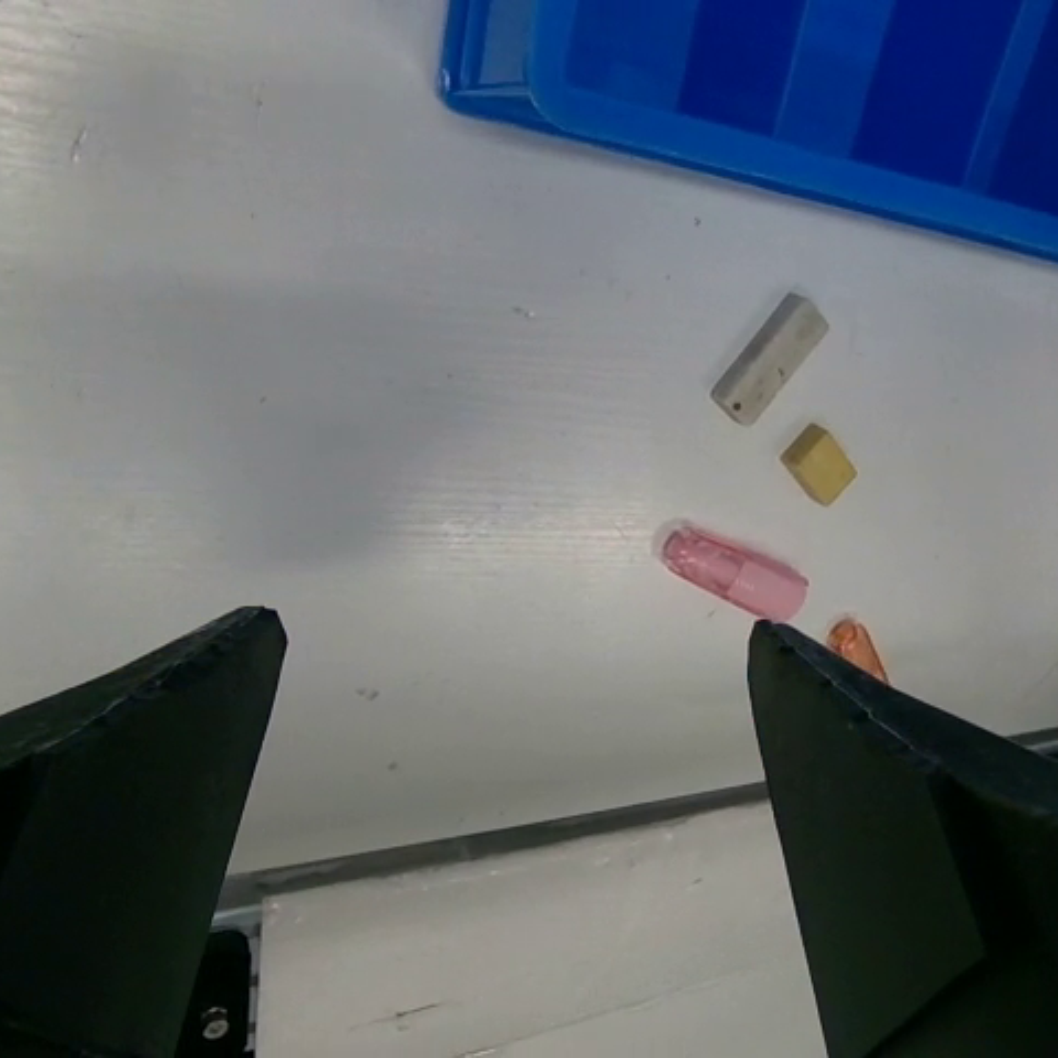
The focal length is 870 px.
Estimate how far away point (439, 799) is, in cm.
38.6
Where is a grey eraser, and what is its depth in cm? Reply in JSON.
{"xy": [768, 355], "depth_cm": 35.1}
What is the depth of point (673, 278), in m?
0.329
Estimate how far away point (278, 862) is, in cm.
36.2
